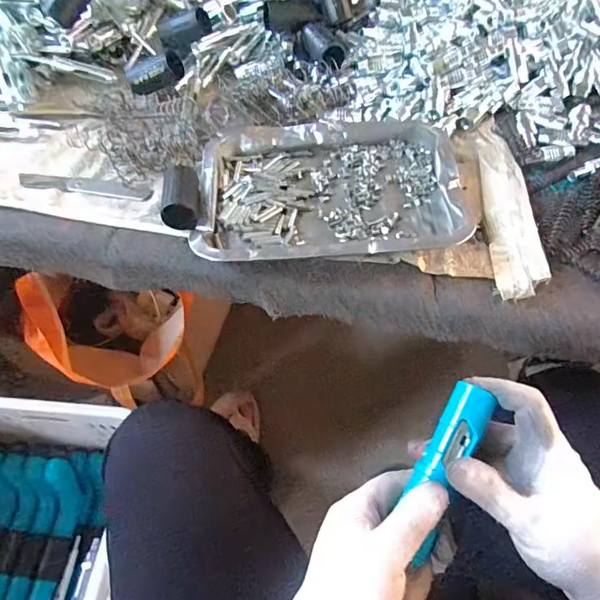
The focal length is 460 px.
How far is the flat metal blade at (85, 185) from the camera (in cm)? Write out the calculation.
Edges: (18, 178), (153, 193)
Actual size ≈ 14.2 cm
Size in pixels = sqrt((153 - 18)^2 + (193 - 178)^2) = 136 px
Distance = focal length * actual size / size in pixels = 460 * 14.2 / 136 = 48.0 cm
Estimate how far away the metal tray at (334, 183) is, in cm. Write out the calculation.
Edges: (200, 199), (478, 188)
Actual size ≈ 27.2 cm
Size in pixels = sqrt((478 - 200)^2 + (199 - 188)^2) = 278 px
Distance = focal length * actual size / size in pixels = 460 * 27.2 / 278 = 45.0 cm
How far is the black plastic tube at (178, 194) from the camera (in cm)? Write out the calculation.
Edges: (184, 165), (179, 230)
Actual size ≈ 6.2 cm
Size in pixels = sqrt((184 - 179)^2 + (230 - 165)^2) = 65 px
Distance = focal length * actual size / size in pixels = 460 * 6.2 / 65 = 43.9 cm
